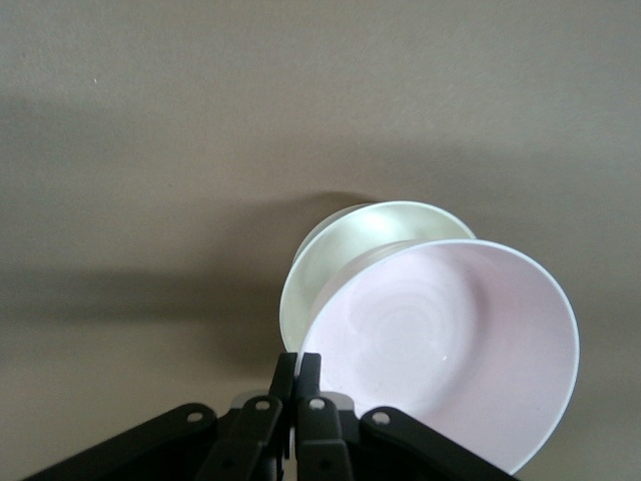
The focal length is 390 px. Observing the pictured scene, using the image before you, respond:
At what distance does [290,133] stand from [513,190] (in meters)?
0.142

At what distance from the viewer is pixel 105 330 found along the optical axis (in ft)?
0.721

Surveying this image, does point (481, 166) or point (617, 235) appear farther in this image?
point (617, 235)

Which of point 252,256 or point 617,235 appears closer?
point 252,256

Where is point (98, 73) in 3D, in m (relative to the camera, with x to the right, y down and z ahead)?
(-0.107, -0.081, 0.182)

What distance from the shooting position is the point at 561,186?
24.6 cm

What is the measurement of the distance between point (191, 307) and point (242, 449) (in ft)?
0.473

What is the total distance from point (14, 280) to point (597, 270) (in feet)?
1.193

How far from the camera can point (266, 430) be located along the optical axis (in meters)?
0.107

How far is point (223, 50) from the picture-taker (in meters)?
0.189

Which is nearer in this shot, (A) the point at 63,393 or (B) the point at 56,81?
(B) the point at 56,81

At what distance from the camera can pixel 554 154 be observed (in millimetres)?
239

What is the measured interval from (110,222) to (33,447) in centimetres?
15.1

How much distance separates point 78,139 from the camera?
7.44 inches

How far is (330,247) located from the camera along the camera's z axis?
0.220 m

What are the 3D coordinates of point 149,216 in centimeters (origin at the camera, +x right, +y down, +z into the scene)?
(-9.3, -1.5, 20.6)

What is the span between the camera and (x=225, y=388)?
244 mm

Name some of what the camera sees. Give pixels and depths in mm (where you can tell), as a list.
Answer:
- white bowl [341,266]
- pink bowl [452,341]: 208 mm
